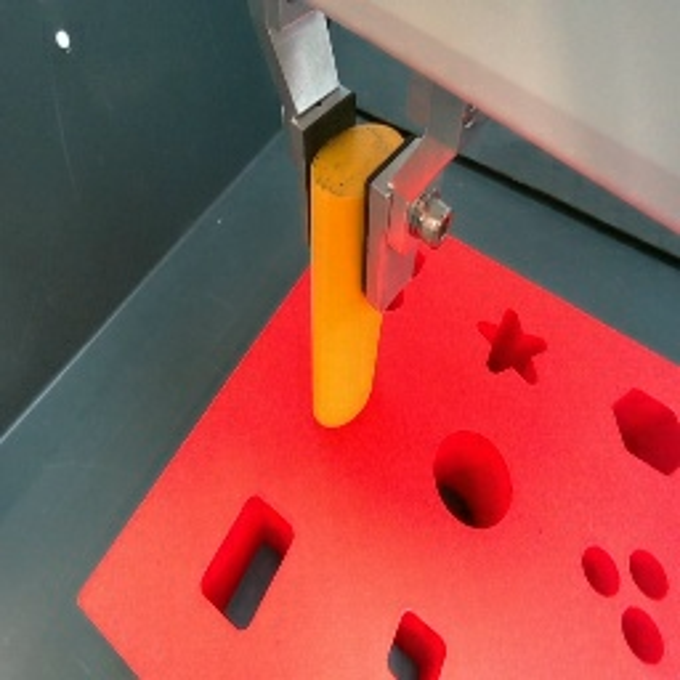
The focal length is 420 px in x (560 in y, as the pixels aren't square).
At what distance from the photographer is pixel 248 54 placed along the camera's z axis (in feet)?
1.11

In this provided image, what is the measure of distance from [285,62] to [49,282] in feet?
0.67

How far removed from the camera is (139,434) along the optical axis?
0.24 metres

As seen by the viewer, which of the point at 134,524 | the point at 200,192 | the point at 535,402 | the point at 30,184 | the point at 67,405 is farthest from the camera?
the point at 200,192

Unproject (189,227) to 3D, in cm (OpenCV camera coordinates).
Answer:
(-11.1, -6.6, 32.3)

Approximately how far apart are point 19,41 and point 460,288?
25.4 cm

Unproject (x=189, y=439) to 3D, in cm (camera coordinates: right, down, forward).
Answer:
(-6.5, 3.4, 18.9)

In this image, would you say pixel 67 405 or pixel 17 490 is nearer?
pixel 17 490

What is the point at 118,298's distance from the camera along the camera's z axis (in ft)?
0.93

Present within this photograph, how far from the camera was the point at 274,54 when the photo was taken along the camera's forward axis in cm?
11.4

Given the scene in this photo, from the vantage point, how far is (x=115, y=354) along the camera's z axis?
267mm

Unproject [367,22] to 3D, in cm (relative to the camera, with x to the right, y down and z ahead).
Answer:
(0.7, -4.9, 8.5)

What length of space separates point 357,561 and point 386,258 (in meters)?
0.10

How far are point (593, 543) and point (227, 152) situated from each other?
31.5 centimetres

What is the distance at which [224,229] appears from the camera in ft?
1.07

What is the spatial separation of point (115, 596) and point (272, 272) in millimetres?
190

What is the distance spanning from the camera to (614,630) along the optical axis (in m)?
0.16

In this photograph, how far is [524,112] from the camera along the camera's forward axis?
0.07 metres

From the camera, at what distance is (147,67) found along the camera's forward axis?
26.9 cm

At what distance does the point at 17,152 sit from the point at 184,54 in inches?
4.79

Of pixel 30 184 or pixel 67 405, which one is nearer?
pixel 30 184

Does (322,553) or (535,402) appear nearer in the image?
(322,553)

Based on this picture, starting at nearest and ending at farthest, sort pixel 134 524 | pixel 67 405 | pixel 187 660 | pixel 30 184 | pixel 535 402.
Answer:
1. pixel 187 660
2. pixel 134 524
3. pixel 535 402
4. pixel 30 184
5. pixel 67 405
